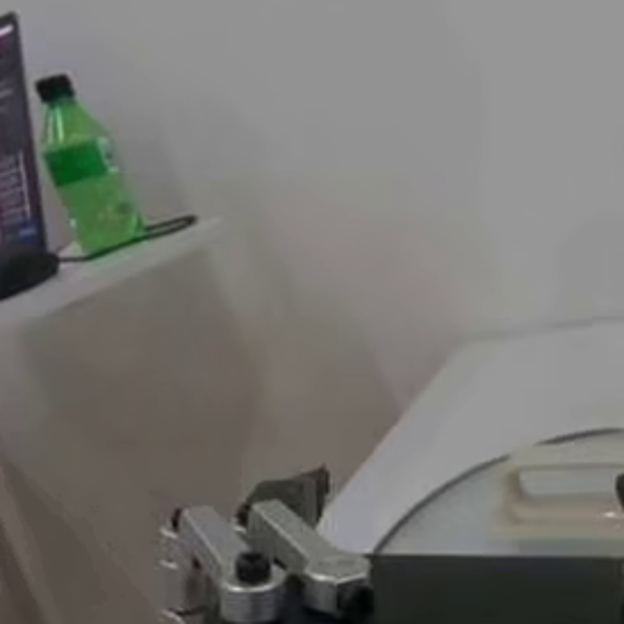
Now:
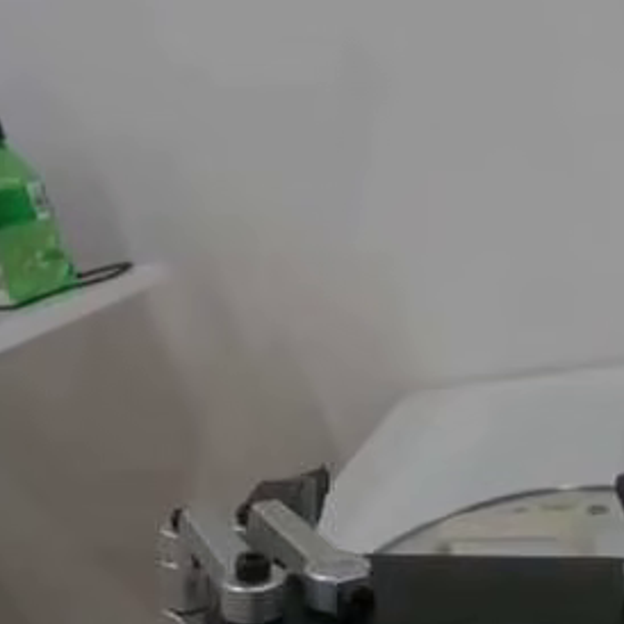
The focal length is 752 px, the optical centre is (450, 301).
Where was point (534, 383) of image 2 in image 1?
[587, 333]
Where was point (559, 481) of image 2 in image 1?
[621, 421]
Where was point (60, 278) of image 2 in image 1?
[130, 231]
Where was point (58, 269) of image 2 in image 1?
[128, 222]
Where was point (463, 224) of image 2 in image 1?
[517, 175]
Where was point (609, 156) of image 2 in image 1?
out of view
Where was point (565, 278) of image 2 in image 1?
[620, 228]
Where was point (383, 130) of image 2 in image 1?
[438, 83]
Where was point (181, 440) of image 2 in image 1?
[241, 391]
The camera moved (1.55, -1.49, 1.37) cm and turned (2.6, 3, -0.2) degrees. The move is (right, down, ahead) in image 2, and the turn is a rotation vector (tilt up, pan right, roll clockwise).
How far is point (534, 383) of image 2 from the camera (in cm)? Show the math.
In image 1: (587, 333)
Lens distortion: small
Corrected for the turn = (587, 333) rotated by (-2.6, -3, 0.2) degrees = (547, 367)
Parallax in y = 367 - 383 = -16 px
Pixels from centre = 367 - 301 = 66 px
Depth = (focal length × move down - pixels from centre × move ahead) / parallax = (752 × (-1.49) - 66 × 1.37) / (-16) = (-1120.48 - 90.42) / (-16) = -1210.9 / (-16) = 75.7 cm
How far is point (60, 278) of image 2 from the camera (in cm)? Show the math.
In image 1: (130, 231)
Lens distortion: small
Corrected for the turn = (130, 231) rotated by (-2.6, -3, 0.2) degrees = (84, 263)
Parallax in x = 84 - 60 = 24 px
Pixels from centre = 84 - 450 = -366 px
Depth = (focal length × move right - pixels from centre × move ahead) / parallax = (752 × 1.55 - (-366) × 1.37) / 24 = (1165.6 - (-501.42)) / 24 = 1667.02 / 24 = 69.5 cm
